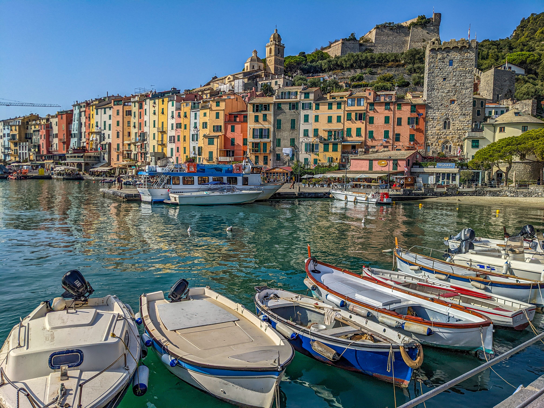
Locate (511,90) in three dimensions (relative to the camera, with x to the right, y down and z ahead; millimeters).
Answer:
(39670, -18777, 69000)

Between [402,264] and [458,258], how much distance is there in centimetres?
193

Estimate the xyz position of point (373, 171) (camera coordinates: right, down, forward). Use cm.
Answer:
(1248, -397, 5109)

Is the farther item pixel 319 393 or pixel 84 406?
pixel 319 393

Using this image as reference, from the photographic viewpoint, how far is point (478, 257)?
1425 cm

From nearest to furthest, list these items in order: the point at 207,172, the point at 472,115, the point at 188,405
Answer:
the point at 188,405 < the point at 207,172 < the point at 472,115

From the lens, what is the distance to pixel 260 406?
6465mm

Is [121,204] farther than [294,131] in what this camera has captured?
No

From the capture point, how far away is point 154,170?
44.1 meters

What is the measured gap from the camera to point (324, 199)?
152 feet

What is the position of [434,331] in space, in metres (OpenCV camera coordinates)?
(3.47, 2.71, 8.85)

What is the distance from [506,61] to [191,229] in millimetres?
72901

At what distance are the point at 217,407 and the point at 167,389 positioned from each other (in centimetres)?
120

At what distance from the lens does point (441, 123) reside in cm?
5769

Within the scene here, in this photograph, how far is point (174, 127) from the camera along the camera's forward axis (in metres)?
73.4

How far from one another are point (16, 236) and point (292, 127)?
1710 inches

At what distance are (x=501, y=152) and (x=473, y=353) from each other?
140 feet

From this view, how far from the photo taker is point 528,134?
4478cm

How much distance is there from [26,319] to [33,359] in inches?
63.0

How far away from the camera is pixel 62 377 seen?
19.7 feet

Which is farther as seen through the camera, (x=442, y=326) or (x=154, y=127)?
(x=154, y=127)

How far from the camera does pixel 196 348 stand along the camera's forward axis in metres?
7.33

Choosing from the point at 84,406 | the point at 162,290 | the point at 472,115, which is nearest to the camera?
the point at 84,406
